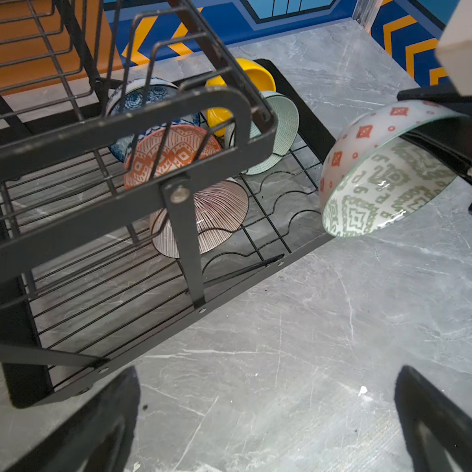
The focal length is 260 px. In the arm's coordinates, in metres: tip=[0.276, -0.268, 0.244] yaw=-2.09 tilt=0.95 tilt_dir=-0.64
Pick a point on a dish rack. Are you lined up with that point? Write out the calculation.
Dish rack: pixel (39, 262)
Spot straight below the gripper: (233, 380)
Gap right in the image: about -0.084 m
Gap up in the image: about 0.037 m
Image right, in the arm's axes = (cos(yaw), sin(yaw)) = (cos(-2.09), sin(-2.09)) = (-0.496, -0.868)
Image up, in the arm's axes = (-sin(yaw), cos(yaw)) = (0.868, -0.496)
Move = gap right * image right + gap up * image up = -0.084 * (-0.496, -0.868) + 0.037 * (0.868, -0.496) = (0.074, 0.055) m
New position = tip + move = (0.276, -0.268) + (0.074, 0.055) = (0.350, -0.213) m
Distance to move = sqrt(0.074^2 + 0.055^2) = 0.092 m
Lined up (within 0.02 m)? 0.092 >= 0.02, so no
